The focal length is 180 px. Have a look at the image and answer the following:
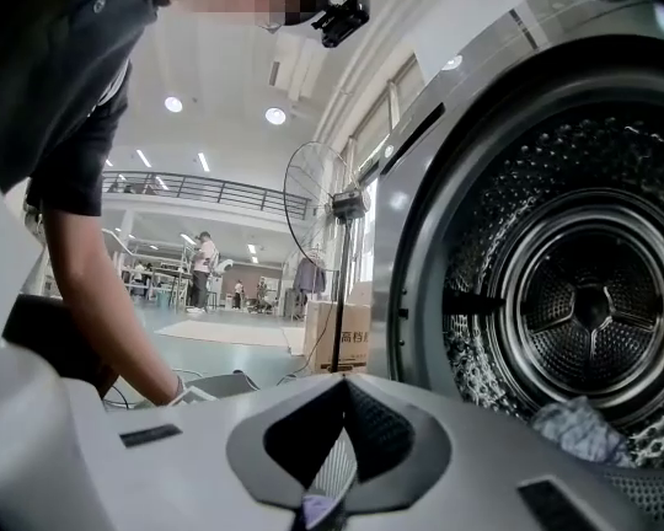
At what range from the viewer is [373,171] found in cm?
255.4

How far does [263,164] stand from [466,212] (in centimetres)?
545.3

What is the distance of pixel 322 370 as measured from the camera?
102.8cm

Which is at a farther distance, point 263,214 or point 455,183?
point 263,214

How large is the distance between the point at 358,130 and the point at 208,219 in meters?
4.06

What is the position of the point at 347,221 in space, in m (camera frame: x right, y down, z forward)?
(0.079, -0.229, 0.965)

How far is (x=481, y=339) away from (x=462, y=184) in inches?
20.19

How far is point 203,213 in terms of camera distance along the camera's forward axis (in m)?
4.11

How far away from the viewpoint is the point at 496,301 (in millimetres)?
413

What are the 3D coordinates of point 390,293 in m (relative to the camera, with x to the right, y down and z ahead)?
(0.085, 0.040, 0.260)

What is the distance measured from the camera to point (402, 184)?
0.26m

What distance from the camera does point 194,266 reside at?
2.93 metres

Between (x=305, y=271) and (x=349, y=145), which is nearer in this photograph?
(x=305, y=271)

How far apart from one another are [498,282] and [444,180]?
436 mm

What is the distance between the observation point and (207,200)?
4139 millimetres

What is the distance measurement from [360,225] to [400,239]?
2.48 m

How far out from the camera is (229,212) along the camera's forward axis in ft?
14.10

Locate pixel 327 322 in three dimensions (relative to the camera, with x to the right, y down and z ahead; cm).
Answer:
(-2.7, 33.5, 105.4)

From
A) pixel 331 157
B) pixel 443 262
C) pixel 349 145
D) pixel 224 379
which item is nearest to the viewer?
pixel 443 262

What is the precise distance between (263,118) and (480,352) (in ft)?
18.64

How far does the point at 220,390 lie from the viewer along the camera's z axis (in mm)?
328

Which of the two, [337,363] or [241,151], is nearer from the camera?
[337,363]

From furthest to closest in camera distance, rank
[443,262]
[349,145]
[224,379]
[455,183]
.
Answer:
[349,145]
[224,379]
[443,262]
[455,183]
